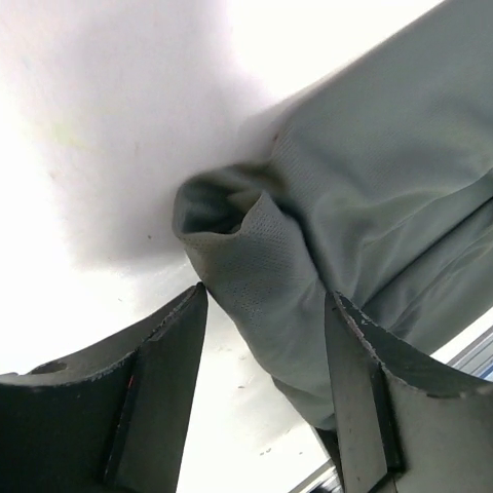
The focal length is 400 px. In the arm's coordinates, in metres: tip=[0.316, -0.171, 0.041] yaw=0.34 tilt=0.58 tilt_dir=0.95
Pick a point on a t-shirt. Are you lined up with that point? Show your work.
T-shirt: at (417, 175)
Going straight down, the gripper lands at: (252, 280)
Gap right in the image ≈ 0.088 m
Gap up in the image ≈ 0.025 m
Image right, in the arm's axes = (cos(yaw), sin(yaw)) = (cos(0.34), sin(0.34)) = (0.943, 0.333)
Image up, in the arm's axes = (-sin(yaw), cos(yaw)) = (-0.333, 0.943)
Move = gap right × image right + gap up × image up = 0.088 × (0.943, 0.333) + 0.025 × (-0.333, 0.943) = (0.075, 0.053) m
New position = tip + move = (0.316, -0.171) + (0.075, 0.053) = (0.391, -0.118) m
Length of the move = √(0.075² + 0.053²) = 0.092 m
Lined up (within 0.02 m)? 0.092 ≥ 0.02, so no
